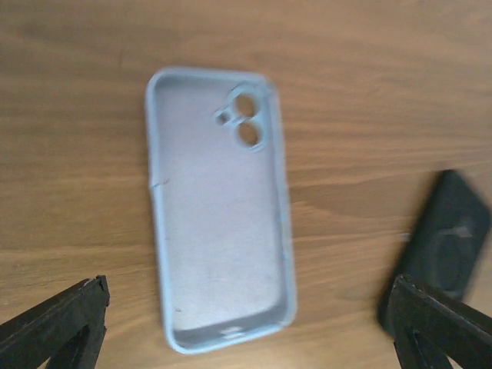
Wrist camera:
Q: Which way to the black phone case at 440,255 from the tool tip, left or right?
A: right
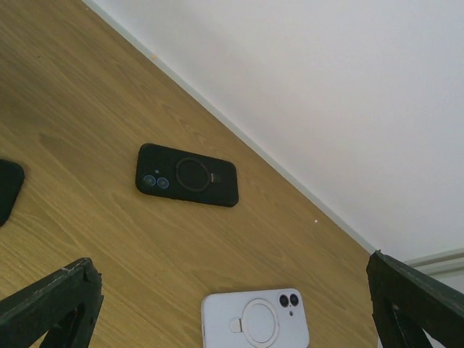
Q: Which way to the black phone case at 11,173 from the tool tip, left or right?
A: left
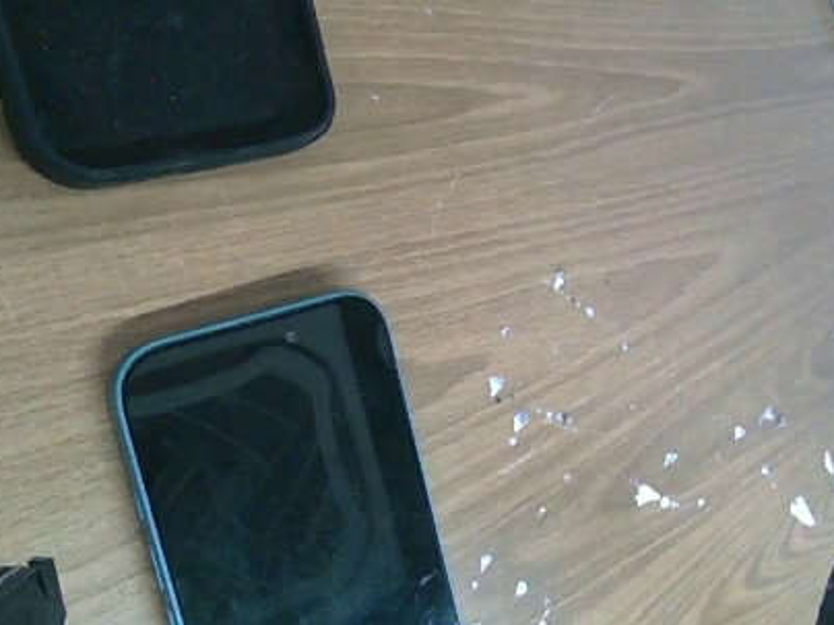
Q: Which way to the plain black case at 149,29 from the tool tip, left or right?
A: left
